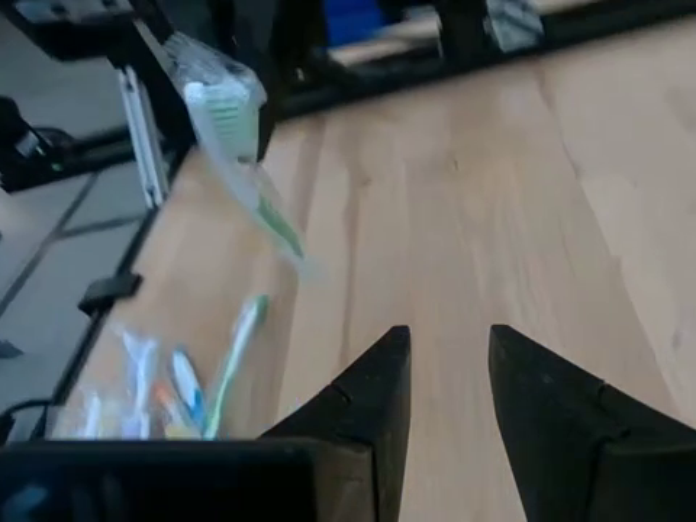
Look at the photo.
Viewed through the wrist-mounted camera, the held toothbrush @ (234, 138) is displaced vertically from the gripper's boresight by 3.9 cm up.
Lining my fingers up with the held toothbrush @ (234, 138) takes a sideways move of 7.0 cm to the left.
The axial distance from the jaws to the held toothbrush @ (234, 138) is 7.2 cm.
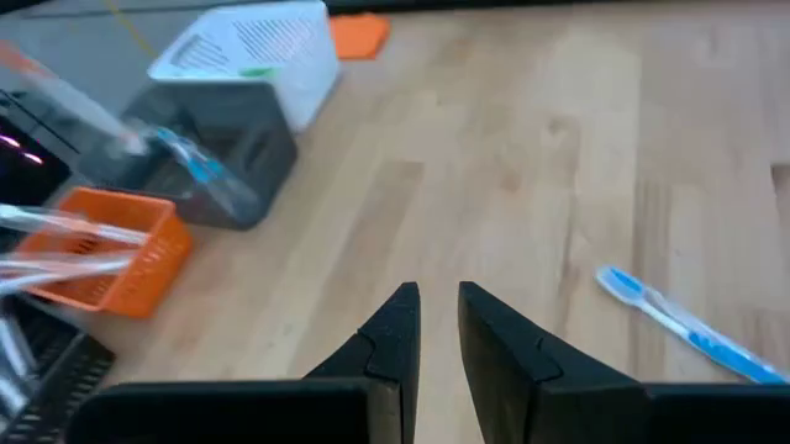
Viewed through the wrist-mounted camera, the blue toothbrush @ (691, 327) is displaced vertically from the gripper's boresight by 9.9 cm down.
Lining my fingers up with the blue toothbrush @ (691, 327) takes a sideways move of 18.6 cm to the right.
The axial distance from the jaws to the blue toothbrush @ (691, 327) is 13.0 cm.
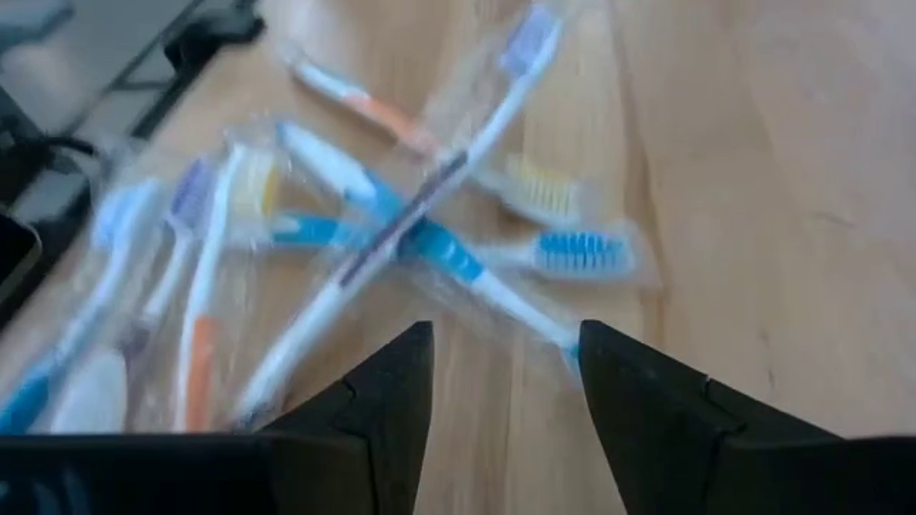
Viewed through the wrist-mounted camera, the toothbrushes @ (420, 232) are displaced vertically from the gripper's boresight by 0.9 cm up.
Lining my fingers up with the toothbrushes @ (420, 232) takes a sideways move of 2.4 cm to the left.
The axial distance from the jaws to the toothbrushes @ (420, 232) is 5.5 cm.
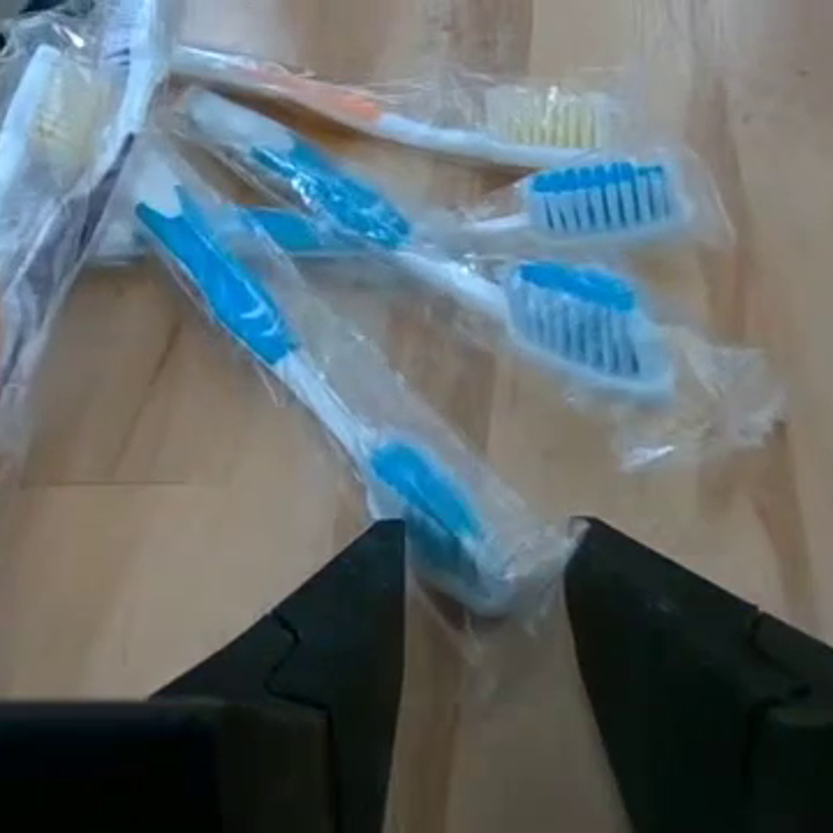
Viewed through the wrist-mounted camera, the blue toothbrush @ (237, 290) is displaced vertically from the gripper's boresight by 2.8 cm up.
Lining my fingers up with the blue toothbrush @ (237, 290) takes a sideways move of 4.5 cm to the left.
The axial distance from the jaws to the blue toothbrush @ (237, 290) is 5.0 cm.
